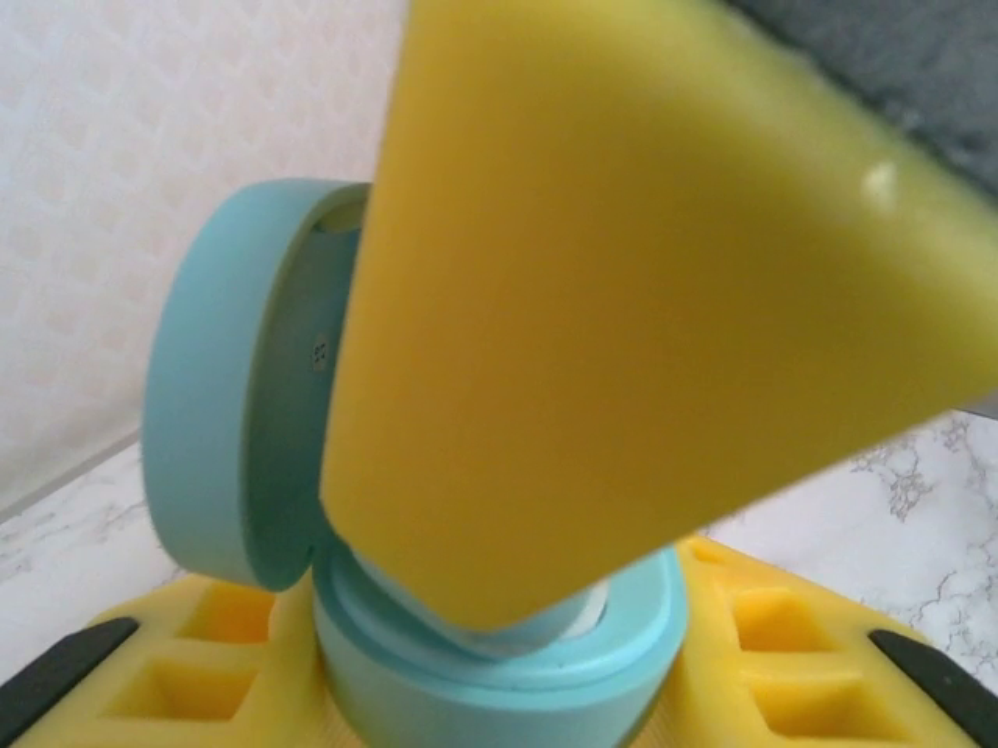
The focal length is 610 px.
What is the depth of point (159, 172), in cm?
53.9
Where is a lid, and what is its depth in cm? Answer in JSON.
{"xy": [247, 338], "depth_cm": 4.4}
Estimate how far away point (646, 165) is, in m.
0.025
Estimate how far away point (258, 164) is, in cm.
62.1
